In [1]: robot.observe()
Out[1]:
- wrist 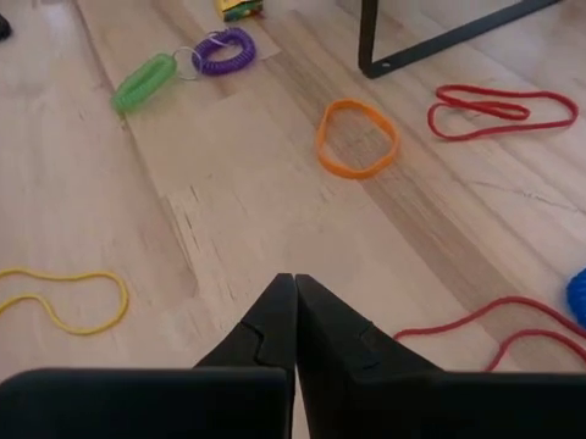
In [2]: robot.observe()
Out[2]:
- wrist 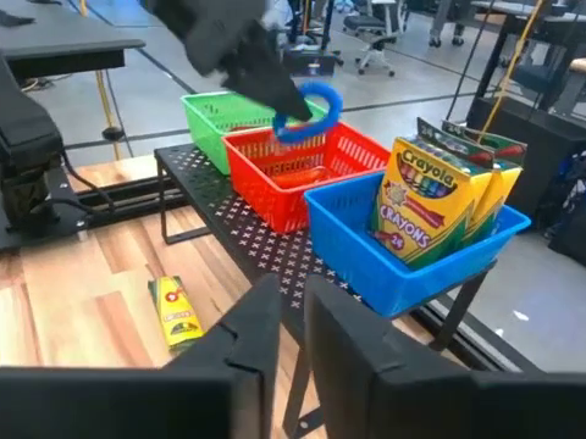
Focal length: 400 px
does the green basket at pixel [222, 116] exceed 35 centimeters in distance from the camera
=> Yes
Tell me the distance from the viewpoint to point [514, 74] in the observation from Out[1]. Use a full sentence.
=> The estimated depth of point [514, 74] in the observation from Out[1] from the camera is 28.4 centimeters.
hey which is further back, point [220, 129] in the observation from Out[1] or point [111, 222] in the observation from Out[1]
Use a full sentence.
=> From the camera's viewpoint, the farther of point [220, 129] in the observation from Out[1] and point [111, 222] in the observation from Out[1] is point [220, 129] in the observation from Out[1].
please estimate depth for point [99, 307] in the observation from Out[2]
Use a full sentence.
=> The depth of point [99, 307] in the observation from Out[2] is 42.8 centimeters.
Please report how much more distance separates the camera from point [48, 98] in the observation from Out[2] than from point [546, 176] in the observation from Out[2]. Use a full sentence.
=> The distance from the camera to point [48, 98] in the observation from Out[2] exceeds that to point [546, 176] in the observation from Out[2] by 89.6 centimeters.
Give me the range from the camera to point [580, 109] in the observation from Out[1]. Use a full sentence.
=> The camera's distance to point [580, 109] in the observation from Out[1] comes out to 26.3 centimeters.
